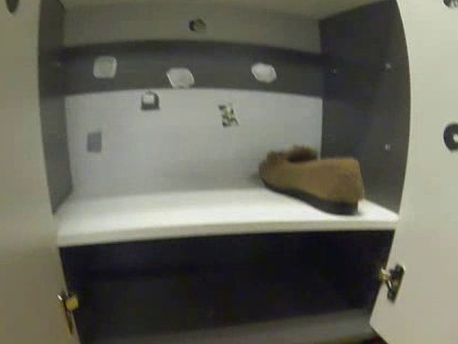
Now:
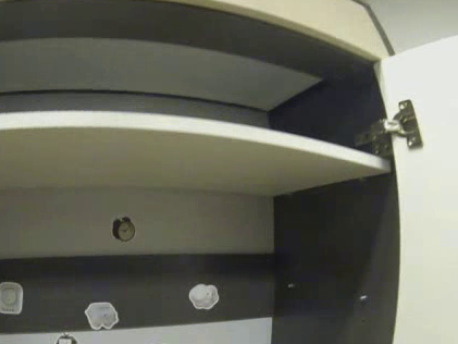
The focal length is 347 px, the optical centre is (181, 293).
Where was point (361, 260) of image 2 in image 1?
[379, 48]
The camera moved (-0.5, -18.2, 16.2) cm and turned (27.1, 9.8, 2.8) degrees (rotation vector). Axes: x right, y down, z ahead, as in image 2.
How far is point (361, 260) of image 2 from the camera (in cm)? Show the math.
In image 1: (379, 48)
Lens distortion: too large to triangulate
Depth ≈ 37.5 cm
